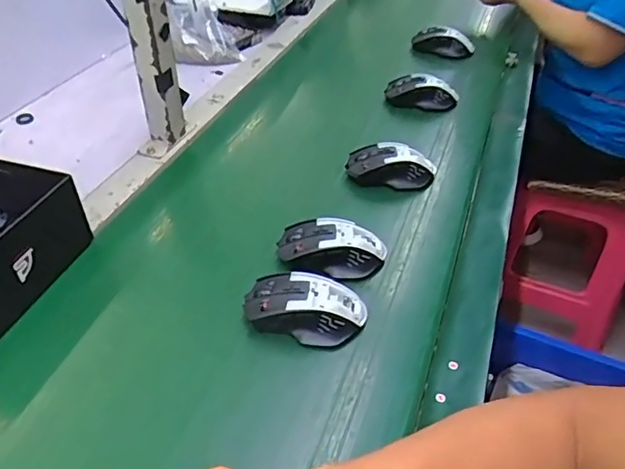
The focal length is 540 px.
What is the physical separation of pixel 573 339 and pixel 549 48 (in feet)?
2.449

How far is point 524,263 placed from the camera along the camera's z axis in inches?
64.09

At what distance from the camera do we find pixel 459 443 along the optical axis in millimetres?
369

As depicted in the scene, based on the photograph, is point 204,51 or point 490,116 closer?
point 490,116

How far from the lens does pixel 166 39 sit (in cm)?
67.1

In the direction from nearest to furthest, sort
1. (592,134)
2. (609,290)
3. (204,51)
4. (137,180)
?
(137,180), (204,51), (592,134), (609,290)

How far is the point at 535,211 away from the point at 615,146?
21.6 centimetres

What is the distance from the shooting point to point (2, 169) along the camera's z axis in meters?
0.588

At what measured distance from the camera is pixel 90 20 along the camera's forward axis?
2.884 ft

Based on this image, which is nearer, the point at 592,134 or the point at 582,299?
the point at 592,134

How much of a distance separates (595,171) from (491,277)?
71.7 cm

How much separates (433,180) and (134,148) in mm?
418

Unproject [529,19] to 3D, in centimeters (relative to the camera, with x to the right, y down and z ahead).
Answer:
(43.8, -43.6, 108.8)

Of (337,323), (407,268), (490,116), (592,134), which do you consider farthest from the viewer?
(592,134)

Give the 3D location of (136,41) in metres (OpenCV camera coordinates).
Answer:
(-0.221, -0.242, 0.676)

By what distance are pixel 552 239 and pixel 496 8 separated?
72.0 centimetres

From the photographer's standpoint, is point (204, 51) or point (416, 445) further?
point (204, 51)

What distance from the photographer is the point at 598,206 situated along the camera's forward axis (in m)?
1.160

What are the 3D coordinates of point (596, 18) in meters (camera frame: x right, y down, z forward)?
(0.505, -0.385, 0.957)

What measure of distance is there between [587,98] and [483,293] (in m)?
0.690

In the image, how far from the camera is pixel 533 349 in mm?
1109

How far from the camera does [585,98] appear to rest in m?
1.054

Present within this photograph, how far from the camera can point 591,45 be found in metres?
0.980
